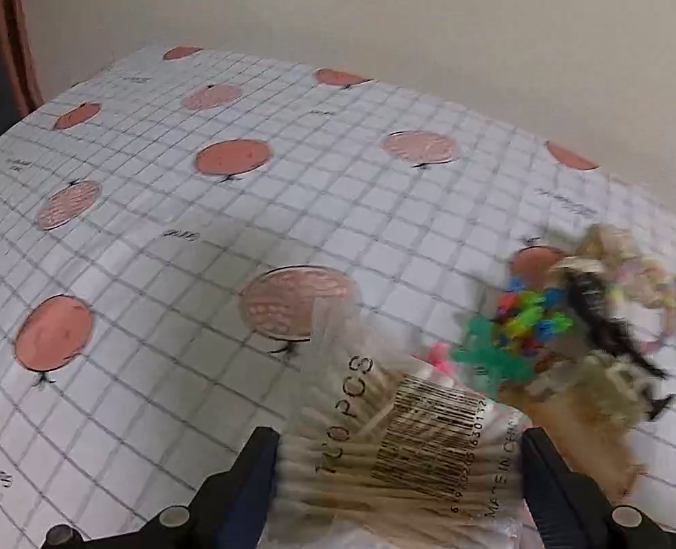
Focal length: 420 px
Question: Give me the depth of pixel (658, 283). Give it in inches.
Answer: 8.2in

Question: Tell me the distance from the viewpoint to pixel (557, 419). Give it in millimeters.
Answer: 186mm

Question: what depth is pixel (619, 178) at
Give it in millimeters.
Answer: 390mm

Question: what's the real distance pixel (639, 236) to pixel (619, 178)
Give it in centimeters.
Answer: 10.1cm

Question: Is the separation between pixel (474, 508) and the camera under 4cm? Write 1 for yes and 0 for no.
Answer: 0

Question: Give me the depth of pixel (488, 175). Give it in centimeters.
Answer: 36.5cm

